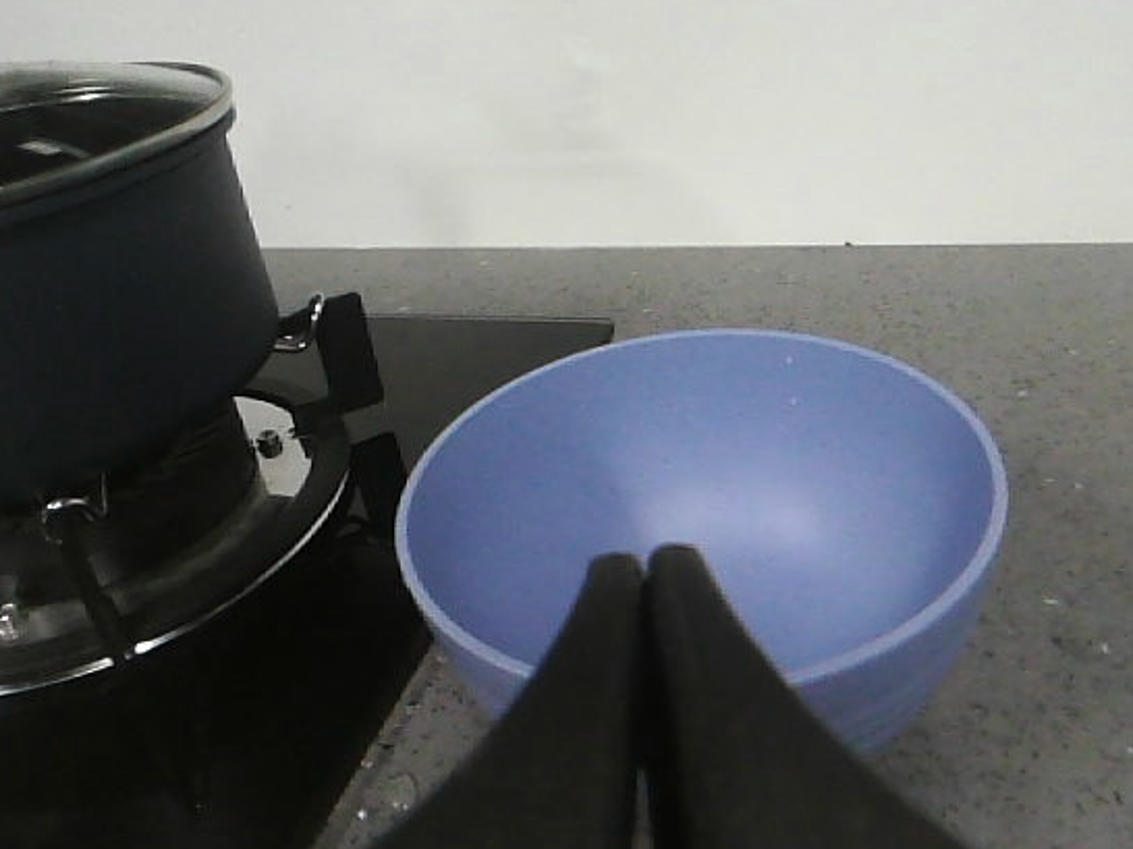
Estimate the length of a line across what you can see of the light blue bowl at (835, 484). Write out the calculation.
Actual span ≈ 13.9 cm
Edge pixels: (403, 498), (992, 558)
Apparent span = √((992 - 403)² + (558 - 498)²) = 592 px
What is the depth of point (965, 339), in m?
0.45
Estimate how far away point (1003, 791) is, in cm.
24.8
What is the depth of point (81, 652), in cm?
30.9
